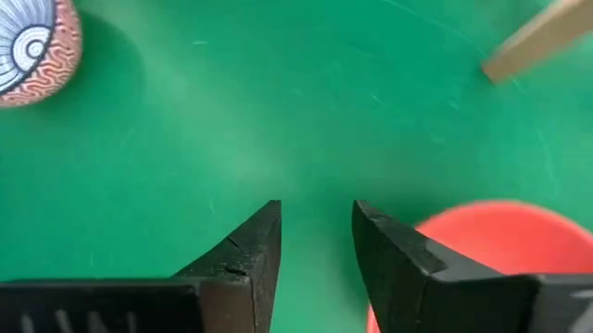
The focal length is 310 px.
If the orange patterned bowl at x=40, y=24 were picked up and set down at the red bowl at x=517, y=237, it would have traveled across the image to the right.
Sliding the orange patterned bowl at x=40, y=24 over to the red bowl at x=517, y=237 would move it in the image in this vertical direction: down.
